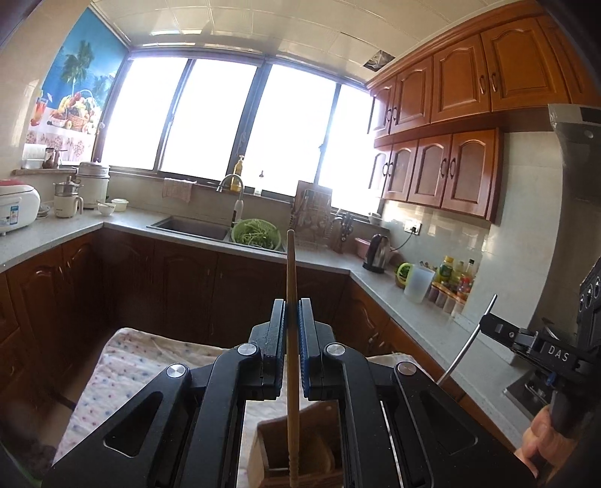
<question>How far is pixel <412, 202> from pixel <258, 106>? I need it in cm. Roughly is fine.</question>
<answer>Around 139 cm, point to point.</answer>
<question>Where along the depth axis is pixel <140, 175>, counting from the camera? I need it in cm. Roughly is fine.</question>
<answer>Depth: 145 cm.</answer>
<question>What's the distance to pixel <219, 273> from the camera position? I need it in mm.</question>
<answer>1156 mm.</answer>
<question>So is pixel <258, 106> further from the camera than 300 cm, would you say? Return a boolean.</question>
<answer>False</answer>
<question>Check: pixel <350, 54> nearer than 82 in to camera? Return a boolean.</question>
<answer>True</answer>
